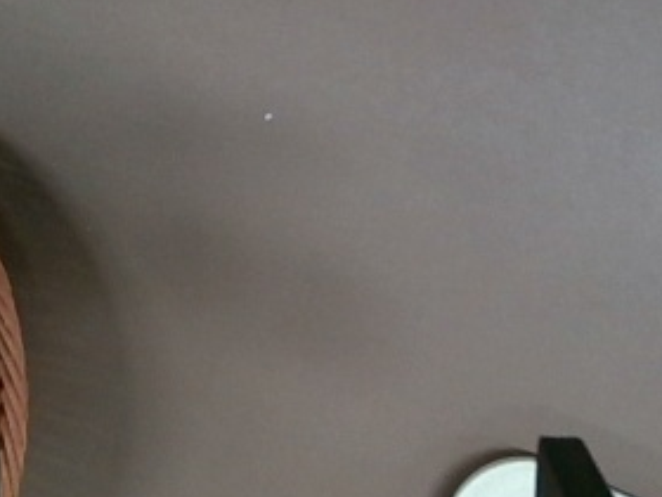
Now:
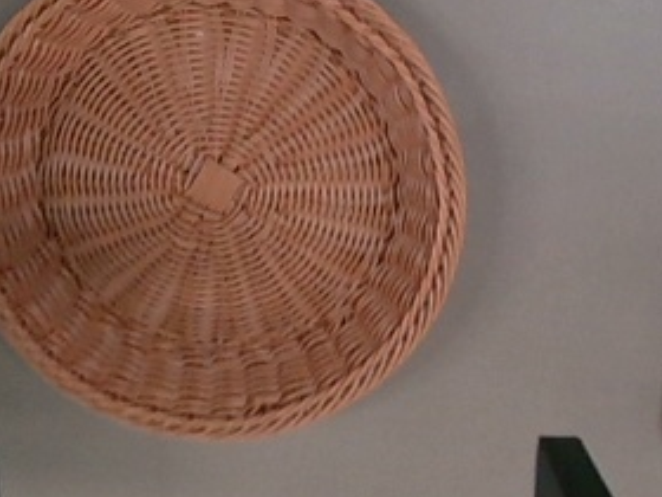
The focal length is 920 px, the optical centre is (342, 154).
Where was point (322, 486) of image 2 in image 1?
out of view
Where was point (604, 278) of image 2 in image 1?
out of view
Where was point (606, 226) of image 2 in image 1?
out of view
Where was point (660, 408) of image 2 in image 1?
out of view
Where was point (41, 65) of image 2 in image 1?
out of view
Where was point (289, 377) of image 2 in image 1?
out of view
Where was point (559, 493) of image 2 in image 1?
on the gripper
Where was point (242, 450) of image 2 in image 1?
out of view
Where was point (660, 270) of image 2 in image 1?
out of view
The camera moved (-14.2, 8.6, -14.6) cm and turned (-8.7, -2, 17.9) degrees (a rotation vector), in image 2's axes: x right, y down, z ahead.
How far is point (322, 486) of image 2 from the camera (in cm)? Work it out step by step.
In image 1: out of view, so can't triangulate
Depth by eye ~ 62.0 cm
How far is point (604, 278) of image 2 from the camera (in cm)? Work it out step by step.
In image 1: out of view, so can't triangulate
Depth by eye ~ 58.2 cm
